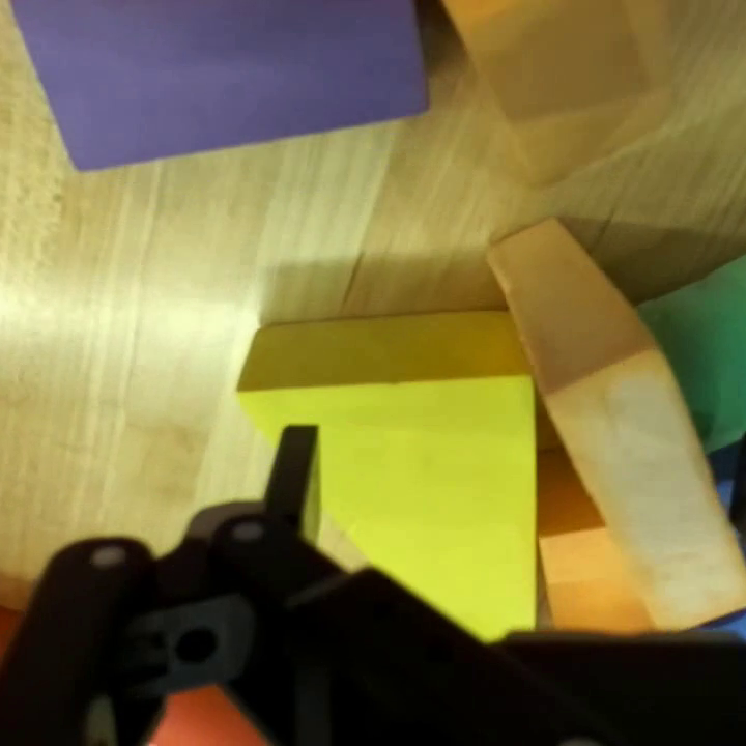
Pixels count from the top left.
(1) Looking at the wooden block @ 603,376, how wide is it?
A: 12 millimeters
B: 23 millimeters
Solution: B
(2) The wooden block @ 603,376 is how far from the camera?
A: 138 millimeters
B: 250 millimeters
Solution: A
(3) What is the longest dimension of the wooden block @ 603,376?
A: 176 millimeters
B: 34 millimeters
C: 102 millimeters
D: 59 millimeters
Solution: C
